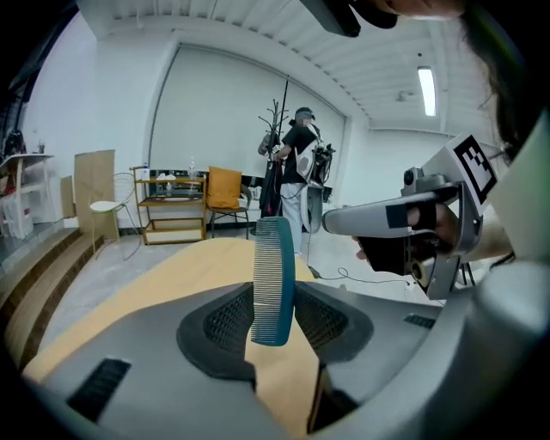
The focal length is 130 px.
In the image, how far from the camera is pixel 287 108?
1.80 metres

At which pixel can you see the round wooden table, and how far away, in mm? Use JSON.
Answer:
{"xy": [193, 262], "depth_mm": 392}

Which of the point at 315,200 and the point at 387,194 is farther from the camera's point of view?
the point at 387,194

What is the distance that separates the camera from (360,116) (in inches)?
96.47

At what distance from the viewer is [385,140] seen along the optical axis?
8.483 feet

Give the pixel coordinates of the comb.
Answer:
[273,279]

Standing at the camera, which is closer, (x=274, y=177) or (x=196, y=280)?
(x=196, y=280)

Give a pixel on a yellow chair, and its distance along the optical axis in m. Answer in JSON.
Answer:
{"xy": [225, 190], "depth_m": 1.414}

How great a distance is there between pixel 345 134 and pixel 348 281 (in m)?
3.25

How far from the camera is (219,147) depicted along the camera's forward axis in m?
1.53

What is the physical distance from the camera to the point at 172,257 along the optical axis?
385mm

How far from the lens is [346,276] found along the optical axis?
1150mm

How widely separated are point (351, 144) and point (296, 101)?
5.529 ft

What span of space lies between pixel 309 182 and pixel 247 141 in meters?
1.23

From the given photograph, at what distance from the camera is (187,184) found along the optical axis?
147.6 cm

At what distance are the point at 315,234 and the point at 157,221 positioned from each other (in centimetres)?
225.6

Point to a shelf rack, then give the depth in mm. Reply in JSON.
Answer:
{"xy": [173, 210], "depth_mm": 1337}

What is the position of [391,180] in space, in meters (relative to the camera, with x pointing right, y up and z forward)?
(3.017, 1.041, 2.642)

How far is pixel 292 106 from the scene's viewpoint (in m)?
1.82

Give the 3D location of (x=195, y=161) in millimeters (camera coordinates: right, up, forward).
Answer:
(-1020, 747, 1443)

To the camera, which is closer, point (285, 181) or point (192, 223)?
point (285, 181)
